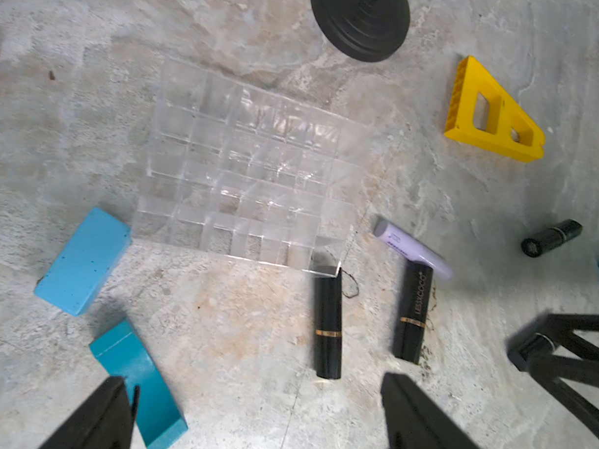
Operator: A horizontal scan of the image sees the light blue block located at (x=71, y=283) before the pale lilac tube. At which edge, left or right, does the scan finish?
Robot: Right.
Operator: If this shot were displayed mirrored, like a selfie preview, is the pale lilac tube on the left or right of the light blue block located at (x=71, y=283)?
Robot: Left.
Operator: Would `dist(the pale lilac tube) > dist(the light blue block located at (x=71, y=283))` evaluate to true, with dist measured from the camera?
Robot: Yes.
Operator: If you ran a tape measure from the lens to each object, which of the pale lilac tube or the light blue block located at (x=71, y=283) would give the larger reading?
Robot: The pale lilac tube.
